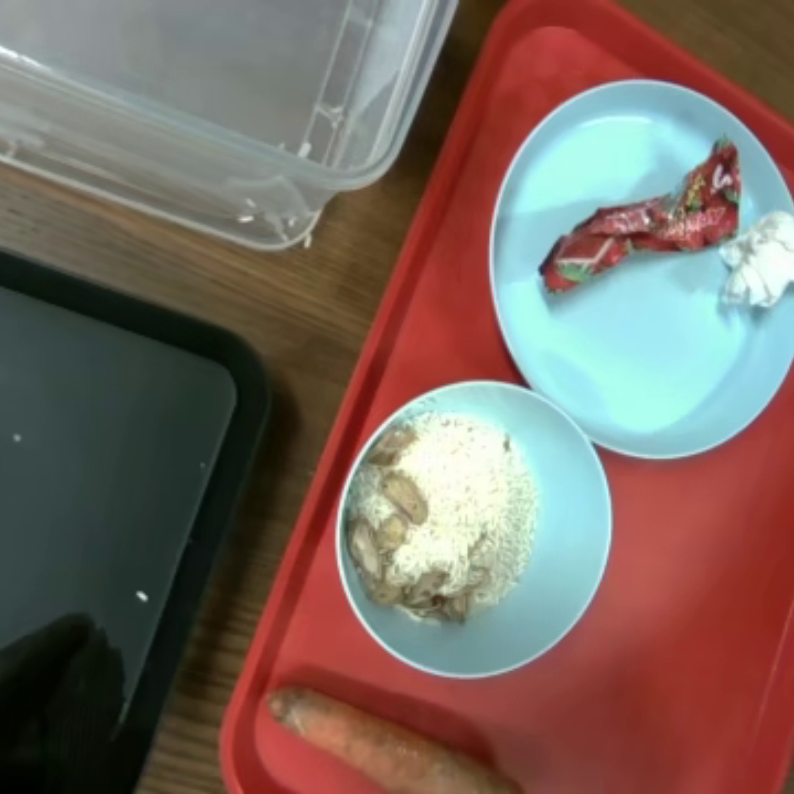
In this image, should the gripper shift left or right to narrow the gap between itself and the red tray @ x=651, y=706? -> Right
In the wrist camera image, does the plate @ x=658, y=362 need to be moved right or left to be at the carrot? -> Left
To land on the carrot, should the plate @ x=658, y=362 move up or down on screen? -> Down
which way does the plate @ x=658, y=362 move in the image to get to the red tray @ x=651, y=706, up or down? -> Down
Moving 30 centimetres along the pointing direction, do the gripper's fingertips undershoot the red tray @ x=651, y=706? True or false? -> False
